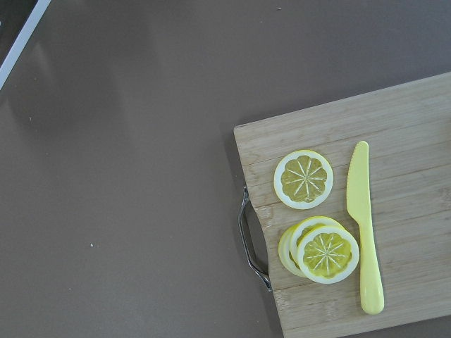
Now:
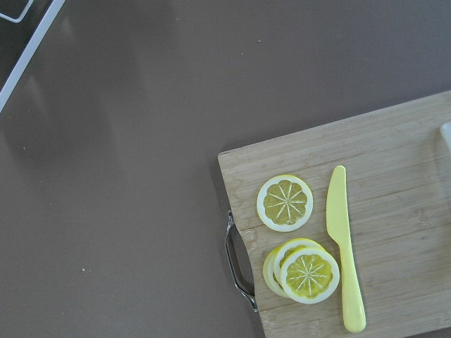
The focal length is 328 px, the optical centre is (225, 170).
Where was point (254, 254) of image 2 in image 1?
[270, 232]
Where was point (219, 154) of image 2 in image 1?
[235, 127]
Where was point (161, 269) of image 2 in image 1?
[172, 246]
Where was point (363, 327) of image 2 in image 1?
[381, 308]
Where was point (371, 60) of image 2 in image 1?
[398, 30]
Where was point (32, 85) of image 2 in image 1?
[38, 52]
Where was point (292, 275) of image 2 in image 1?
[309, 254]
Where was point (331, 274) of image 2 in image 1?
[350, 254]
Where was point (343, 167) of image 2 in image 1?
[366, 143]
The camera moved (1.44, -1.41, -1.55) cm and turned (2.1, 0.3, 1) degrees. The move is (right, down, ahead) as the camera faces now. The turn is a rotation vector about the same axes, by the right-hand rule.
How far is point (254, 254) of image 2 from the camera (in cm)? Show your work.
In image 1: (270, 232)
Lens distortion: small
With the camera's turn undone = (270, 232) rotated by (-2.1, -0.3, -1) degrees = (270, 244)
Parallax in x = 270 - 254 = 16 px
Pixels from centre = 270 - 225 = 45 px
Depth = (focal length × move right - pixels from centre × move ahead) / parallax = (328 × 1.44 - 45 × (-1.55)) / 16 = (472.32 - (-69.75)) / 16 = 542.07 / 16 = 33.9 cm
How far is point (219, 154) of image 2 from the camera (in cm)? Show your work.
In image 1: (235, 127)
Lens distortion: small
With the camera's turn undone = (235, 127) rotated by (-2.1, -0.3, -1) degrees = (233, 139)
Parallax in y = 139 - 154 = -15 px
Pixels from centre = 139 - 170 = -31 px
Depth = (focal length × move down - pixels from centre × move ahead) / parallax = (328 × (-1.41) - (-31) × (-1.55)) / (-15) = (-462.48 - 48.05) / (-15) = -510.53 / (-15) = 34.0 cm
